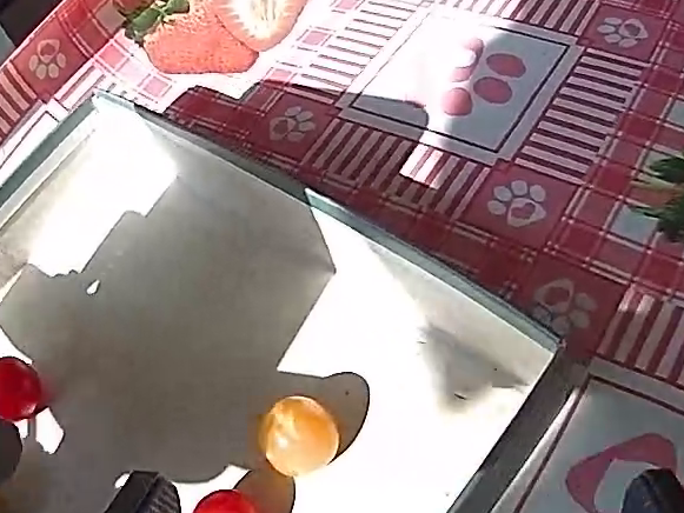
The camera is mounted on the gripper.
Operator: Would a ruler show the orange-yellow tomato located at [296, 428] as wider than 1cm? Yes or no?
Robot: Yes
